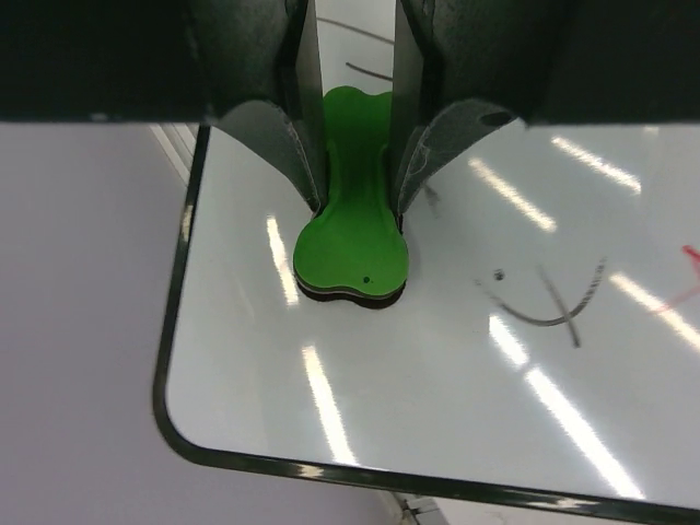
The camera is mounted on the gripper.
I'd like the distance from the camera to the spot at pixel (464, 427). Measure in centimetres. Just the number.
13.0
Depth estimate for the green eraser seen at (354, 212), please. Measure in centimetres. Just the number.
13.6
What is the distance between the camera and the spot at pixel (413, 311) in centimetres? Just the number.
14.6
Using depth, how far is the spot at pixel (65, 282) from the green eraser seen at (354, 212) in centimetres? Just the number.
21.0
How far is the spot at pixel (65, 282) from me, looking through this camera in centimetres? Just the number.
25.3
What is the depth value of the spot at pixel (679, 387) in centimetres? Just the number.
12.3
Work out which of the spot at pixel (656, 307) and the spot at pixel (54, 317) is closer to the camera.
spot at pixel (656, 307)
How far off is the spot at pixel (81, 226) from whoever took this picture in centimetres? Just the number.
27.8
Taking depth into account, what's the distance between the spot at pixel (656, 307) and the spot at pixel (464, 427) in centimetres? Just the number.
6.9
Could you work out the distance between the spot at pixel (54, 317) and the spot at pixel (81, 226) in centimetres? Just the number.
6.7
